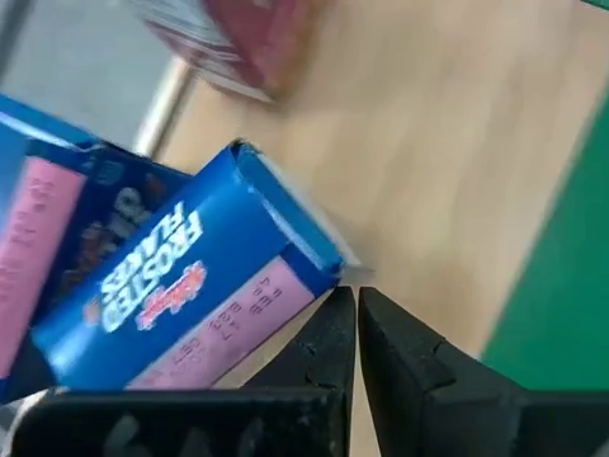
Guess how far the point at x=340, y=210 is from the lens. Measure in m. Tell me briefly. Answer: From the lens, the point at x=340, y=210 is about 0.209 metres away.
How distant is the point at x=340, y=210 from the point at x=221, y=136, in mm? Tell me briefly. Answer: Straight-line distance, the point at x=221, y=136 to the point at x=340, y=210: 75 millimetres.
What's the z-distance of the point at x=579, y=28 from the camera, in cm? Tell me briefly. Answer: The distance from the camera to the point at x=579, y=28 is 19.4 centimetres.
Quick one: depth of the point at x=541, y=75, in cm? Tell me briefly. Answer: The estimated depth of the point at x=541, y=75 from the camera is 19.6 centimetres.
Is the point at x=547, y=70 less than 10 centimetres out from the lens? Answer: No
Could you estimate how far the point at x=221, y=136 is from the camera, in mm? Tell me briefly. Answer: The camera sees the point at x=221, y=136 at a depth of 221 millimetres.
